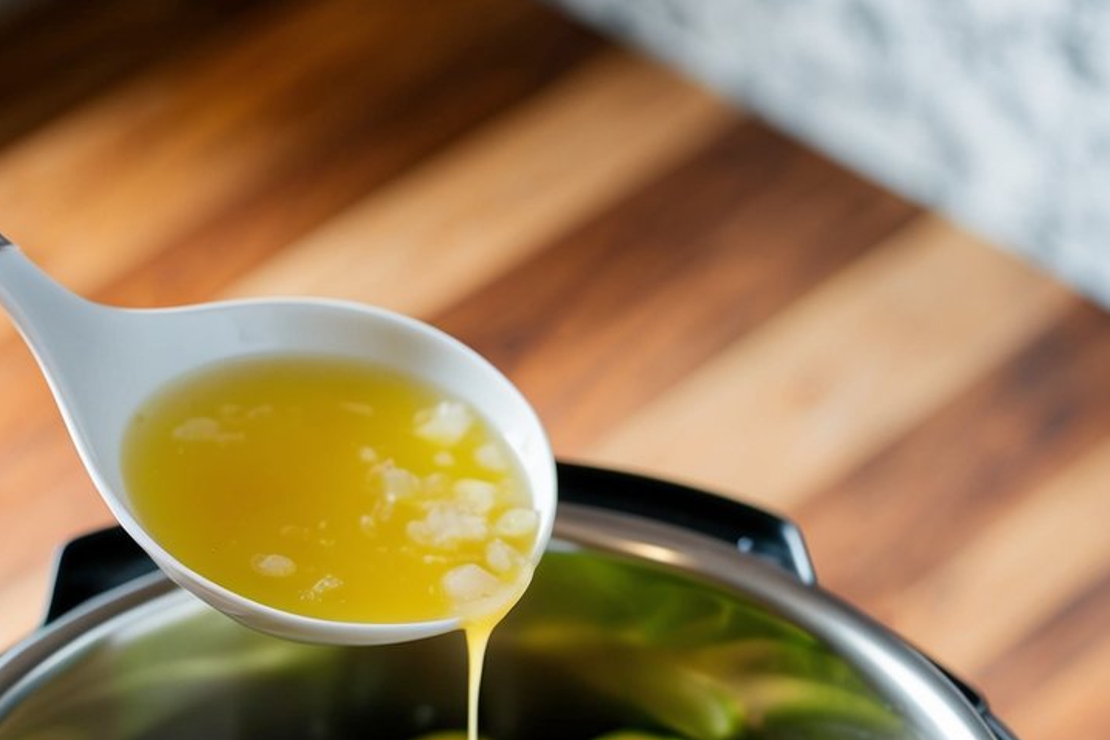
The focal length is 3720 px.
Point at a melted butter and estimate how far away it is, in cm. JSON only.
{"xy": [339, 498], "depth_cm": 74.6}
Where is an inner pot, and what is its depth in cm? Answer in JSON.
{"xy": [543, 695], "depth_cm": 83.1}
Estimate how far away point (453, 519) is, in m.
0.746
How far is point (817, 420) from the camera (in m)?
0.987
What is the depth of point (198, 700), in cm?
80.8
